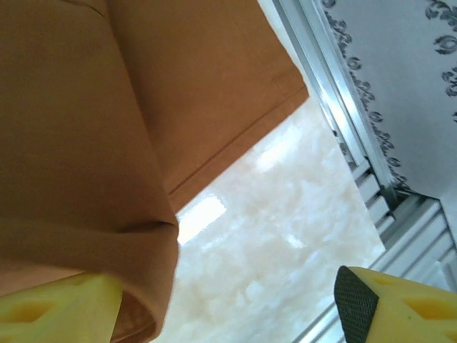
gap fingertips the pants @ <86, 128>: 10.2 centimeters
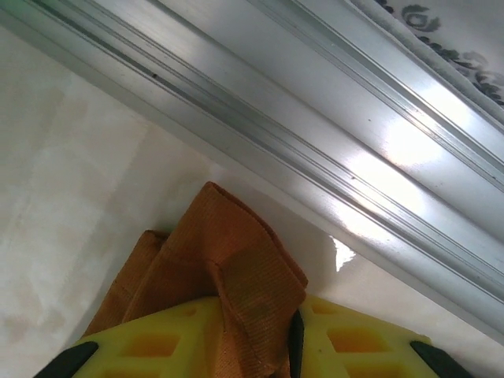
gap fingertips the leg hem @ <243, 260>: 2.2 centimeters
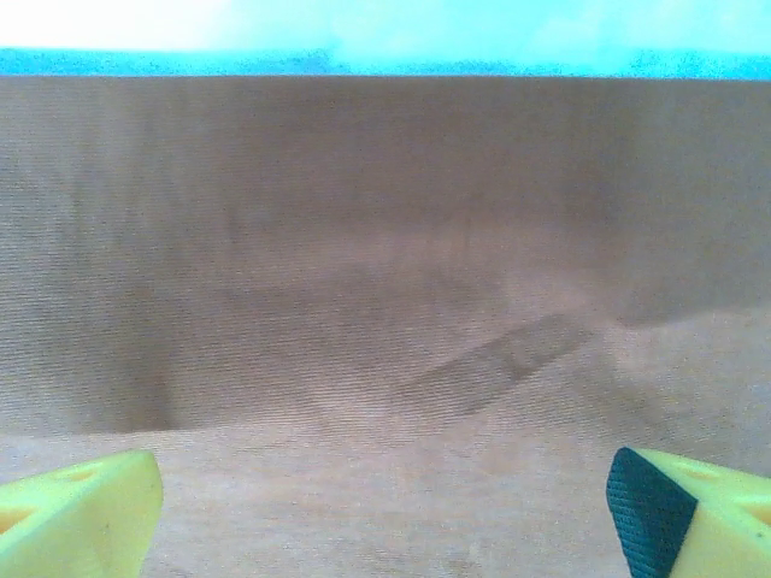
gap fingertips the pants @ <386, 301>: 4.8 centimeters
